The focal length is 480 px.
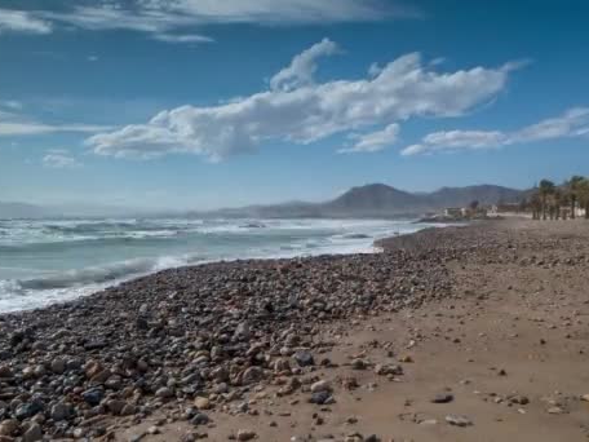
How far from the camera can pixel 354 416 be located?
13.2ft

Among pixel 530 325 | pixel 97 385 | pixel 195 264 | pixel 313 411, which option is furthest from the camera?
pixel 195 264

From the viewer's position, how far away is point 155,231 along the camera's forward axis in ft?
163

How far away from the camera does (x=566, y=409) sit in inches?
159

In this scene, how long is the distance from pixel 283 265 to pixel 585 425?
12.1 m

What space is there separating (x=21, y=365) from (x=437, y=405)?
4841 millimetres

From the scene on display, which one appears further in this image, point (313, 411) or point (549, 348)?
point (549, 348)

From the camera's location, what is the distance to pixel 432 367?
17.4 ft

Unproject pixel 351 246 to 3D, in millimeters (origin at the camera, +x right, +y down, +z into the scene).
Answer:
(3381, 1502, 28728)

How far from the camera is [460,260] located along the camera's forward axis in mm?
16059

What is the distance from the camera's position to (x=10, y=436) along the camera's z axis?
4.01m

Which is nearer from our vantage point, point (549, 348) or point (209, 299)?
point (549, 348)

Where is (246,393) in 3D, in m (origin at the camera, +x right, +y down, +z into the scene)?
(-0.48, 1.69, 4.69)

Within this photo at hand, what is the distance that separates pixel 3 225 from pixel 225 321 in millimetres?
66060

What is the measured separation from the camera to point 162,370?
543cm

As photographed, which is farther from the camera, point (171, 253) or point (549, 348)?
point (171, 253)

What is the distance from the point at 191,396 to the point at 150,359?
4.25ft

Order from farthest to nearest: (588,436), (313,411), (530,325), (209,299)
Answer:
(209,299) > (530,325) > (313,411) > (588,436)

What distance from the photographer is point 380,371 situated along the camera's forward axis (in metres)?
5.13

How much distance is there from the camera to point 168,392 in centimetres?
470

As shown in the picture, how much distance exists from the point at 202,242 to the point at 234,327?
27457mm

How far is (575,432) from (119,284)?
12.0 meters

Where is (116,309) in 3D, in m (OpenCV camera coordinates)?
(-3.46, 1.73, 9.20)
